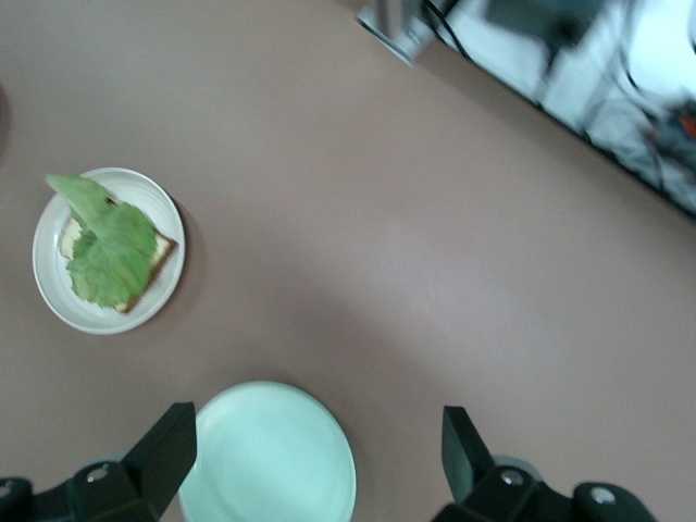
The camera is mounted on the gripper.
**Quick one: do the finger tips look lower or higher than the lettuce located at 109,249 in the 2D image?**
lower

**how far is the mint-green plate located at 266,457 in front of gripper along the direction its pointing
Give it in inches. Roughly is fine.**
11

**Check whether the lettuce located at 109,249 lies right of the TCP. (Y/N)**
N

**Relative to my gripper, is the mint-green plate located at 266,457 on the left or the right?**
left

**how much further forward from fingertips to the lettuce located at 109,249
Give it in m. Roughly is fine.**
0.32

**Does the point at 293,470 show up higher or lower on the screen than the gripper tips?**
lower

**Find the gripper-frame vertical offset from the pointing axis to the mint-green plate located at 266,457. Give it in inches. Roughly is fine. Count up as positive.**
-7

